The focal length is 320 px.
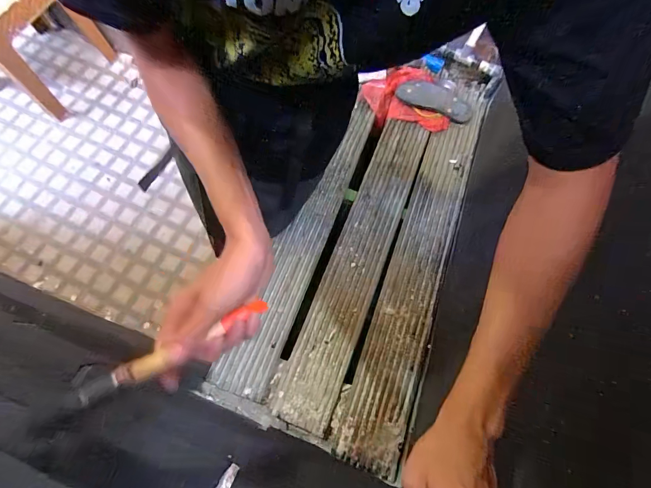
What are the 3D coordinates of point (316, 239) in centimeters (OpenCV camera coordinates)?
(-2.4, -1.2, 87.9)

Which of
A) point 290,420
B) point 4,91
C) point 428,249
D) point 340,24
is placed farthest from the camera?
point 4,91

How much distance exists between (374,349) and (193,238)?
96.2 centimetres

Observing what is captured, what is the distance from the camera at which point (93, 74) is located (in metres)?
1.744

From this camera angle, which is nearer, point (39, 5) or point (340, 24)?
point (340, 24)

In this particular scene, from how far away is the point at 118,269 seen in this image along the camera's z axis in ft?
4.432

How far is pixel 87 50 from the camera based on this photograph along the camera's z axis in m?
1.767

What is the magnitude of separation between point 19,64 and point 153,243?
3.150ft

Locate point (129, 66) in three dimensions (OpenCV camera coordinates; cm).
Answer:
(-107.3, -97.3, 172.3)

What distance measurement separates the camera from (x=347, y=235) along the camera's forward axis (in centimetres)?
88.2

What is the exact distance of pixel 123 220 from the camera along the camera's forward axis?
1.417m

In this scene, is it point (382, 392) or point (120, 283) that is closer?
point (382, 392)

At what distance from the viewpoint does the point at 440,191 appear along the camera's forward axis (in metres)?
0.930

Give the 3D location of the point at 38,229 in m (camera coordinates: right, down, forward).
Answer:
(-1.249, -0.062, 1.361)

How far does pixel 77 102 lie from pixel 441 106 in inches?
71.85

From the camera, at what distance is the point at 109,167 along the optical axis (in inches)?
59.57

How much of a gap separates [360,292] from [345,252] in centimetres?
11.4

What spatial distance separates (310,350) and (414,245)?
0.381 metres

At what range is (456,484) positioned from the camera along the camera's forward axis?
0.265 metres

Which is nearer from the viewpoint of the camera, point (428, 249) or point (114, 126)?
point (428, 249)

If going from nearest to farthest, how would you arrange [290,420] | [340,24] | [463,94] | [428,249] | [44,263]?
[340,24] → [290,420] → [428,249] → [463,94] → [44,263]

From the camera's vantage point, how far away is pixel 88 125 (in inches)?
64.37

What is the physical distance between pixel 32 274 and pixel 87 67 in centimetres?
120.6
